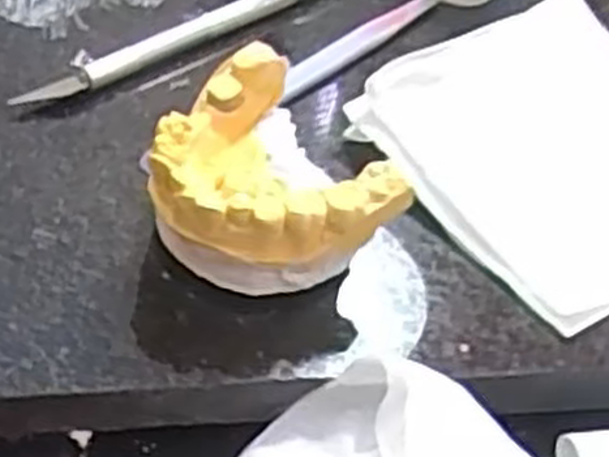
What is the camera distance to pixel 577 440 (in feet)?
0.905

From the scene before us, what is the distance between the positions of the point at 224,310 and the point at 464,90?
0.120 m

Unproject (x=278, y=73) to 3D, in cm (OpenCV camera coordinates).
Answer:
(-0.8, -4.2, 28.5)

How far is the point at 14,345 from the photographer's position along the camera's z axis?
0.795 feet

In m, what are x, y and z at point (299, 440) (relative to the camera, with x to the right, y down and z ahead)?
(-0.001, 0.054, 0.255)

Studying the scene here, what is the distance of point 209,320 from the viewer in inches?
10.49

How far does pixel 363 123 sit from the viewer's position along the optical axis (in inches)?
12.45

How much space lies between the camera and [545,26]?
34.5 centimetres

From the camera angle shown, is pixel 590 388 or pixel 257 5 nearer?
pixel 590 388

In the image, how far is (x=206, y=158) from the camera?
272mm

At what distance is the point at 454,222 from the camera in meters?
0.301

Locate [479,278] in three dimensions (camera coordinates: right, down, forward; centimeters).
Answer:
(4.6, 1.4, 29.1)

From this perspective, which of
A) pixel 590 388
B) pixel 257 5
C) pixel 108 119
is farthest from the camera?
pixel 257 5

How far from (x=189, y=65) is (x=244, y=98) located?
0.061 meters

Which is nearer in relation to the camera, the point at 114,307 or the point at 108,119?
the point at 114,307

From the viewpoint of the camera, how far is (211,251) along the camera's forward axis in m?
0.256

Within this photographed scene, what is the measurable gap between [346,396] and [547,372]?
2.07 inches

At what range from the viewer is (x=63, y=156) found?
29.4 cm

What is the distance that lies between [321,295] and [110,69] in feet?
0.349

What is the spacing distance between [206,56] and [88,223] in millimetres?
87

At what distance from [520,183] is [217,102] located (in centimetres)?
12.9

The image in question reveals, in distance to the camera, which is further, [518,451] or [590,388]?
[590,388]

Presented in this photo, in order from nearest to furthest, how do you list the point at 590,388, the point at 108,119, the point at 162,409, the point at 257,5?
the point at 162,409 → the point at 590,388 → the point at 108,119 → the point at 257,5
